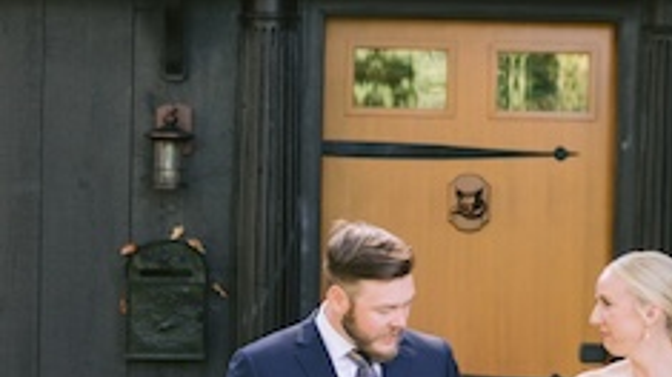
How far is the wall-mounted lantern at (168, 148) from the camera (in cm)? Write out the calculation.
Endpoints: (170, 103), (170, 193)
Actual size ≈ 32.2 cm
Apparent size = 193 − 103 = 90 px
Focal length ≈ 2560 px
Depth = focal length × actual size / apparent size = 2560 × 32.2 / 90 = 915.9 cm
